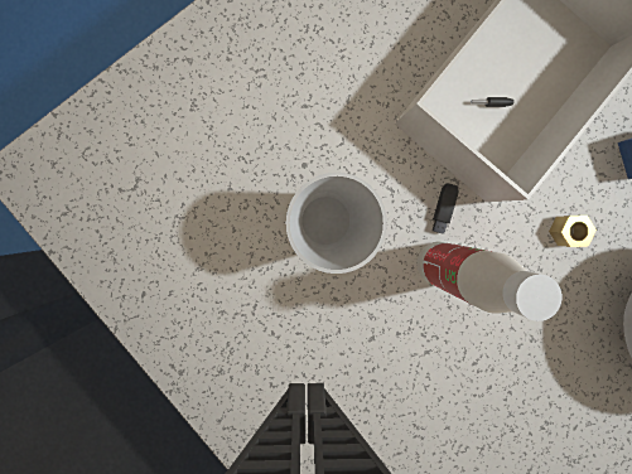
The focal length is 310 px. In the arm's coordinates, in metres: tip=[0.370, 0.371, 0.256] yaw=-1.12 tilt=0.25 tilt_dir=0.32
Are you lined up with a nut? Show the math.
Nut: at (579, 231)
Spot straight below the gripper: (298, 290)
Offset right in the picture ~ 0.302 m
Offset up in the picture ~ 0.058 m
Picture right, in the arm's axes = (cos(yaw), sin(yaw)) = (cos(-1.12), sin(-1.12)) = (0.436, -0.900)
Picture up, in the arm's axes = (-sin(yaw), cos(yaw)) = (0.900, 0.436)
Move = offset right * picture right + offset up * picture up = 0.302 * (0.436, -0.900) + 0.058 * (0.900, 0.436) = (0.184, -0.247) m
Target = tip + move = (0.370, 0.371) + (0.184, -0.247) = (0.554, 0.124) m
Length of the move = sqrt(0.184**2 + (-0.247)**2) = 0.308 m
Lined up (within 0.02 m)? 0.308 >= 0.02, so no
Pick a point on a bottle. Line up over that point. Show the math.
Bottle: at (490, 280)
Spot straight below the gripper: (298, 290)
Offset right in the picture ~ 0.136 m
Offset up in the picture ~ 0.032 m
Picture right, in the arm's axes = (cos(yaw), sin(yaw)) = (cos(-1.12), sin(-1.12)) = (0.436, -0.900)
Picture up, in the arm's axes = (-sin(yaw), cos(yaw)) = (0.900, 0.436)
Move = offset right * picture right + offset up * picture up = 0.136 * (0.436, -0.900) + 0.032 * (0.900, 0.436) = (0.088, -0.108) m
Target = tip + move = (0.370, 0.371) + (0.088, -0.108) = (0.458, 0.263) m
Length of the move = sqrt(0.088**2 + (-0.108)**2) = 0.139 m
Lined up already (within 0.02 m)? 0.139 >= 0.02, so no
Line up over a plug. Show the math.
Plug: at (495, 101)
Spot straight below the gripper: (298, 290)
Offset right in the picture ~ 0.205 m
Offset up in the picture ~ 0.194 m
Picture right, in the arm's axes = (cos(yaw), sin(yaw)) = (cos(-1.12), sin(-1.12)) = (0.436, -0.900)
Picture up, in the arm's axes = (-sin(yaw), cos(yaw)) = (0.900, 0.436)
Move = offset right * picture right + offset up * picture up = 0.205 * (0.436, -0.900) + 0.194 * (0.900, 0.436) = (0.264, -0.100) m
Target = tip + move = (0.370, 0.371) + (0.264, -0.100) = (0.634, 0.271) m
Length of the move = sqrt(0.264**2 + (-0.100)**2) = 0.282 m
Lined up already (within 0.02 m)? 0.282 >= 0.02, so no
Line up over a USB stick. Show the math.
USB stick: at (444, 207)
Spot straight below the gripper: (298, 290)
Offset right in the picture ~ 0.154 m
Offset up in the picture ~ 0.086 m
Picture right, in the arm's axes = (cos(yaw), sin(yaw)) = (cos(-1.12), sin(-1.12)) = (0.436, -0.900)
Picture up, in the arm's axes = (-sin(yaw), cos(yaw)) = (0.900, 0.436)
Move = offset right * picture right + offset up * picture up = 0.154 * (0.436, -0.900) + 0.086 * (0.900, 0.436) = (0.145, -0.101) m
Target = tip + move = (0.370, 0.371) + (0.145, -0.101) = (0.515, 0.270) m
Length of the move = sqrt(0.145**2 + (-0.101)**2) = 0.177 m
Lined up already (within 0.02 m)? 0.177 >= 0.02, so no
